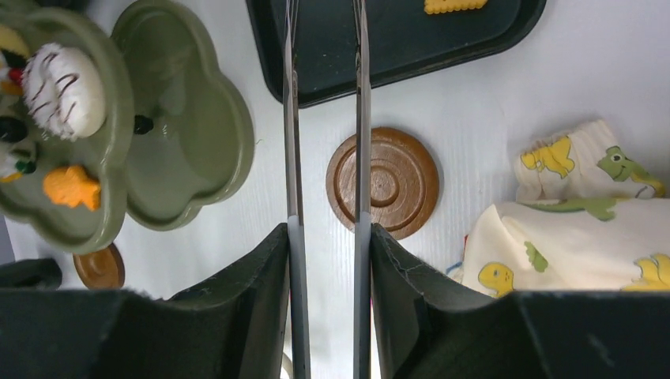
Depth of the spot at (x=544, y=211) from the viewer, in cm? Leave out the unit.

21.3

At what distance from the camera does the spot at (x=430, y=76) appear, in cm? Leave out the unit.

29.5

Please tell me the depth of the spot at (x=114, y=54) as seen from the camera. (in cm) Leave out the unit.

26.0

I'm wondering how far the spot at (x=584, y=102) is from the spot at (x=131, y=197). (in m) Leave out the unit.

0.521

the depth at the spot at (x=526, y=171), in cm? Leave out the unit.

24.6

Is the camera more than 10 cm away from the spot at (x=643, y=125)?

Yes

